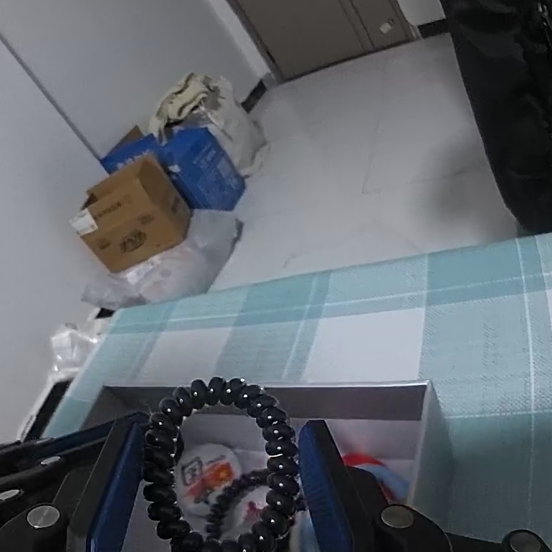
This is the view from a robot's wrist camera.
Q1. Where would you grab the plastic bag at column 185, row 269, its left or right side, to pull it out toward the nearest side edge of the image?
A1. Left.

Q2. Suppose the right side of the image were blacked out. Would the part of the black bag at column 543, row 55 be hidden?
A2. Yes.

